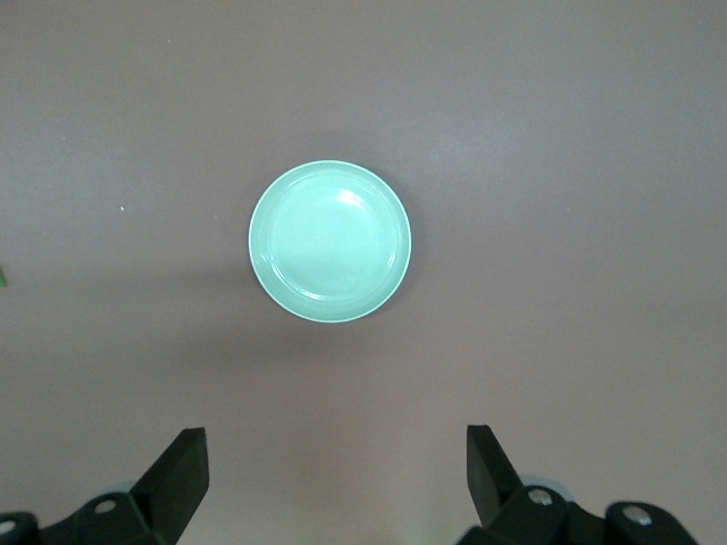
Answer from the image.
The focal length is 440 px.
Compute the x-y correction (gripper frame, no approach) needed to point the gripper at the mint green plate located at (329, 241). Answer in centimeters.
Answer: left 3.1 cm, then up 5.6 cm
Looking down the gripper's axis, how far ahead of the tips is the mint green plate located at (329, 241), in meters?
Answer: ~0.400 m
